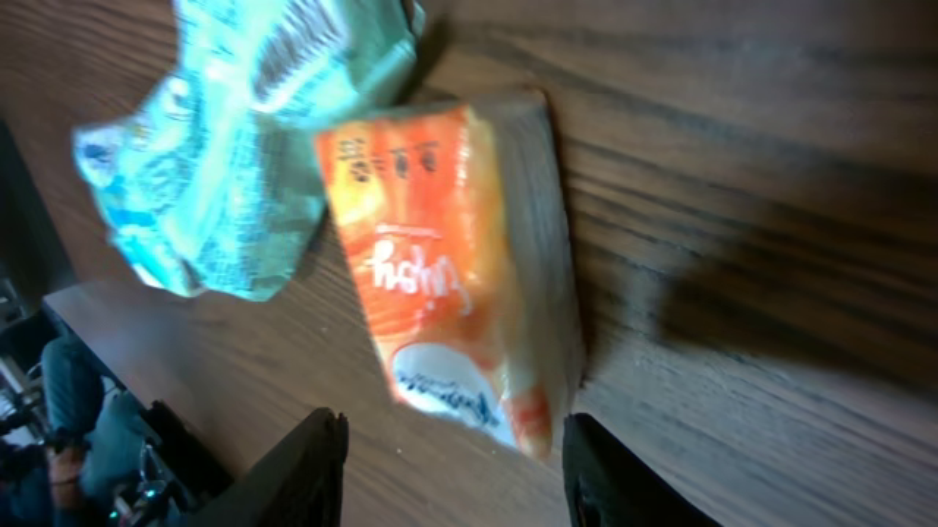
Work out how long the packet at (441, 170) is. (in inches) Around 2.7 inches
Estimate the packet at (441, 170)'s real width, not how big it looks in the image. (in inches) Around 1.9 inches
